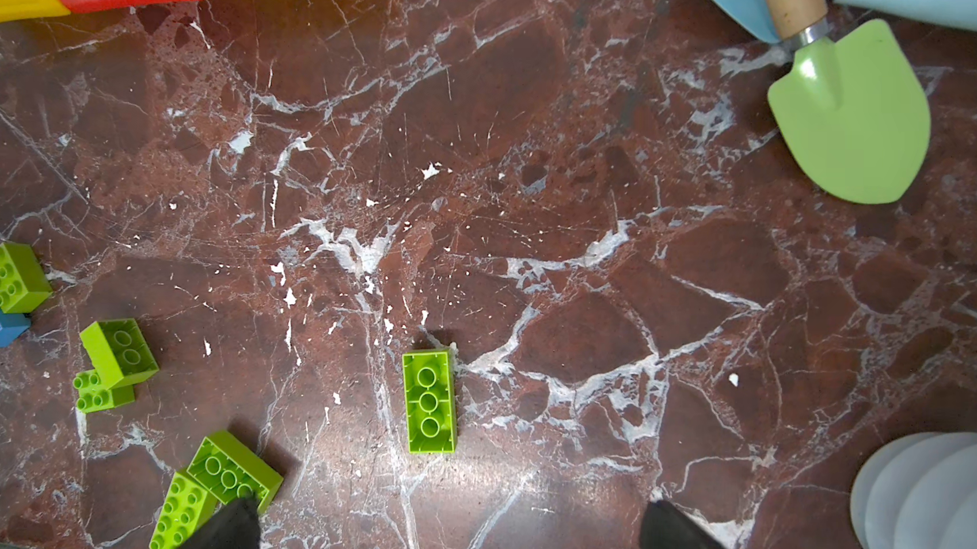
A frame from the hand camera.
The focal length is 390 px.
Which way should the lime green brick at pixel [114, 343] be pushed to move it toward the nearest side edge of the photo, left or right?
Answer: left
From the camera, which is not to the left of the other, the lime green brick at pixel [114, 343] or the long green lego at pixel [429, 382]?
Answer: the long green lego
